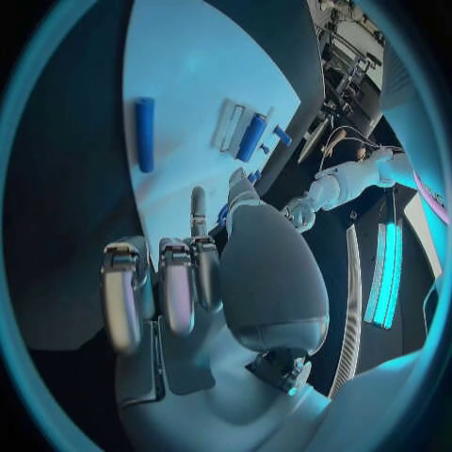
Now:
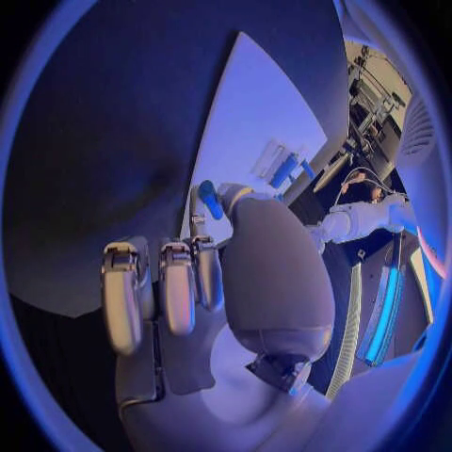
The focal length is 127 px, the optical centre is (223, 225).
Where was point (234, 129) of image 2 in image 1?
[167, 98]
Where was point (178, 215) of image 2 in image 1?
[133, 218]
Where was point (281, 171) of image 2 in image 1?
[247, 140]
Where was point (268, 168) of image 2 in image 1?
[231, 137]
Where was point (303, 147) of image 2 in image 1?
[273, 109]
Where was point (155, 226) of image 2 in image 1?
[112, 237]
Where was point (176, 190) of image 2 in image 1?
[119, 191]
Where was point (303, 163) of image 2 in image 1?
[277, 130]
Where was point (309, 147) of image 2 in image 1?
[281, 109]
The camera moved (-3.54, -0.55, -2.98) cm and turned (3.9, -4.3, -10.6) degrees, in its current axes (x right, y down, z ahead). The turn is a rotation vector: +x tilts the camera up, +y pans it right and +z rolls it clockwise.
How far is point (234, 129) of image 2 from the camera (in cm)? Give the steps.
In image 1: (167, 98)
Lens distortion: too large to triangulate
Depth ≈ 11.7 cm
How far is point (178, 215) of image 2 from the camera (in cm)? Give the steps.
In image 1: (133, 218)
Lens distortion: too large to triangulate
Depth ≈ 17.5 cm
